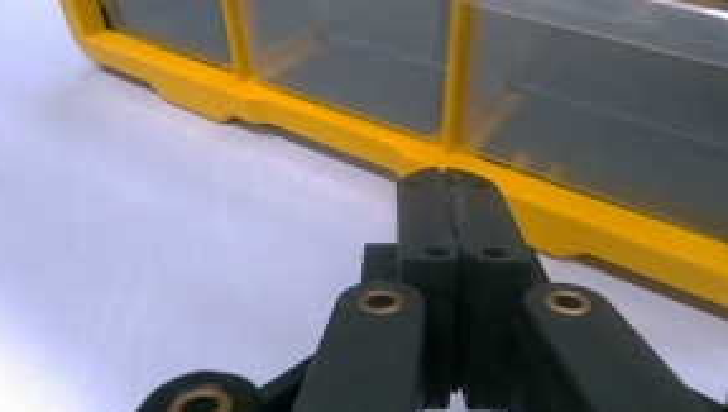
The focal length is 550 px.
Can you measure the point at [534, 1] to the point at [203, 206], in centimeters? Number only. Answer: 16.5
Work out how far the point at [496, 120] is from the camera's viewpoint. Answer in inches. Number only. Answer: 8.4
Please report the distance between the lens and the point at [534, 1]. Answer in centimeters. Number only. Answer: 16.9
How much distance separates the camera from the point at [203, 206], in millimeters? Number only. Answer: 254
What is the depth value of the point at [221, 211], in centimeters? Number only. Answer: 25.1
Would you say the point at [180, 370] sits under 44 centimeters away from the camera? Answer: Yes.
